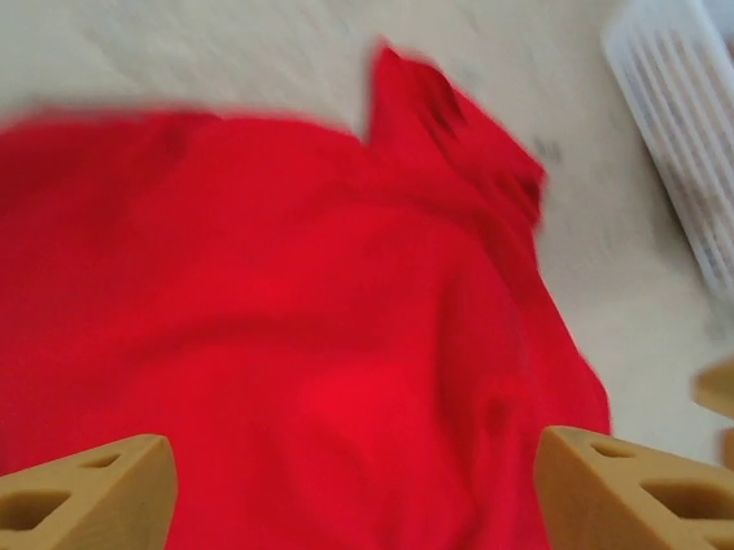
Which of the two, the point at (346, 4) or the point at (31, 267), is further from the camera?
The point at (346, 4)
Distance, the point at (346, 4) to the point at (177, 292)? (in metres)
0.265 m
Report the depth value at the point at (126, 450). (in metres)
0.082 m
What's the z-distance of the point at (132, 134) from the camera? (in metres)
0.266 m
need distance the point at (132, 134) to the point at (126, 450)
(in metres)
0.229 m
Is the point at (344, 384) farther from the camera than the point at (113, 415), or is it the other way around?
The point at (344, 384)
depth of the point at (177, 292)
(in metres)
0.254 m
